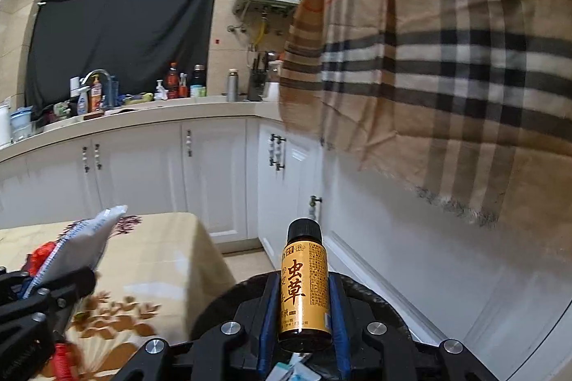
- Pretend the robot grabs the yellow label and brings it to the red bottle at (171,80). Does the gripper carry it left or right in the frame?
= left
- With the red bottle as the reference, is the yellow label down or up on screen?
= down
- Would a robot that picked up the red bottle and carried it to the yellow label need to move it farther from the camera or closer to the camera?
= closer
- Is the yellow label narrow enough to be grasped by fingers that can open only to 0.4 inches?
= nope
